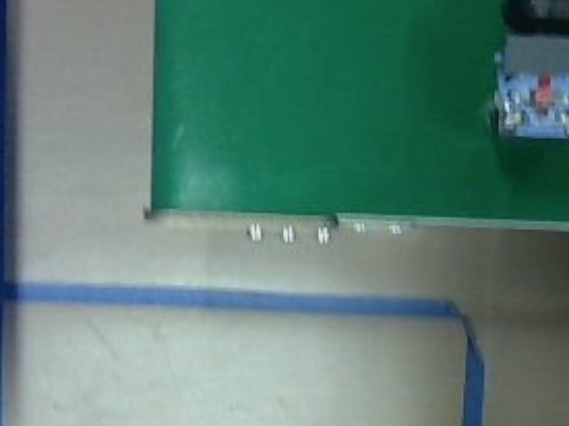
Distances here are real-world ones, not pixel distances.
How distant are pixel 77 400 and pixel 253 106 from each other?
18.6 centimetres

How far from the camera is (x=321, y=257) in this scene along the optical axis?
1.562 ft

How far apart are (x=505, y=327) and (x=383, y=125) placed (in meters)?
0.13

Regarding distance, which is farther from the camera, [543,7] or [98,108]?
[98,108]

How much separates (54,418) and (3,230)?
0.320 ft

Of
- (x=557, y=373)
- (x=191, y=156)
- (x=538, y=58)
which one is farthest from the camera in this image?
(x=557, y=373)

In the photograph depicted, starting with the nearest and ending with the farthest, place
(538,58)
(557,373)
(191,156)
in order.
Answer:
(538,58), (191,156), (557,373)

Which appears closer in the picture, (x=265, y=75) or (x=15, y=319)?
(x=265, y=75)

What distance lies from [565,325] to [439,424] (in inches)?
3.17

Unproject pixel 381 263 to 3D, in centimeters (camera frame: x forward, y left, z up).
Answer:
(47.3, -4.8, -2.5)

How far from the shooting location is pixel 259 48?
40.7 cm

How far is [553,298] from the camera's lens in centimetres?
46.4

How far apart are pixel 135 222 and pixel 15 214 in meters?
0.06

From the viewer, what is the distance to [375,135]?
15.84 inches

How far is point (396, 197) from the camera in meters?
0.40

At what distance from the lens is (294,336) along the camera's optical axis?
1.570 feet

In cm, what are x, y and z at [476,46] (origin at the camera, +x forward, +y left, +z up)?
(39.7, -8.0, 6.9)

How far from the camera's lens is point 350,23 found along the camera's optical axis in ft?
1.32

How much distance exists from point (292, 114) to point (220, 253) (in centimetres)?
10.3

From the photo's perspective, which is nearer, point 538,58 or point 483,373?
point 538,58

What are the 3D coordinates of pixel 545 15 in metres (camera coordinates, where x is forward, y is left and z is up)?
(0.389, -0.106, 0.080)

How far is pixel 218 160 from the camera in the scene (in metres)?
0.41

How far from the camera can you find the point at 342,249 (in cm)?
47.5
